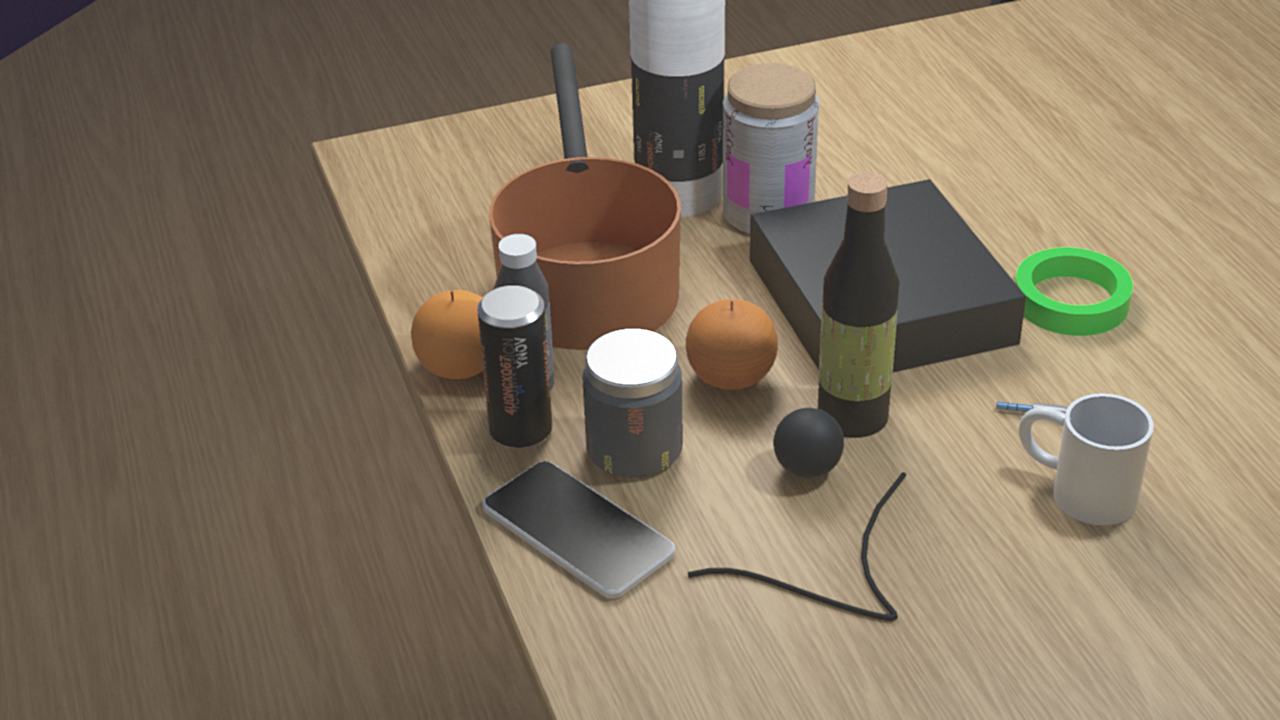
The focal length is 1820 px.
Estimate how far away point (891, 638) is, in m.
1.33
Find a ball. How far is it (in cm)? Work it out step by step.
Position in the image: (808, 443)
Endpoints: (773, 443), (843, 443)
Apparent span = 843 - 773 = 70 px
Physical span ≈ 5.5 cm
Distance = focal length × physical span / apparent span = 1820 × 5.5 / 70 = 143.0 cm
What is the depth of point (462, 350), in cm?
153.4
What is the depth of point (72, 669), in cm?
252.7
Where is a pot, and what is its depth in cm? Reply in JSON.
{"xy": [594, 227], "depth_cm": 172.1}
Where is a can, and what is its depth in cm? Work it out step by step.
Position in the image: (515, 366)
Endpoints: (483, 369), (548, 365)
Apparent span = √((548 - 483)² + (369 - 365)²) = 65 px
Physical span ≈ 5.2 cm
Distance = focal length × physical span / apparent span = 1820 × 5.2 / 65 = 145.6 cm
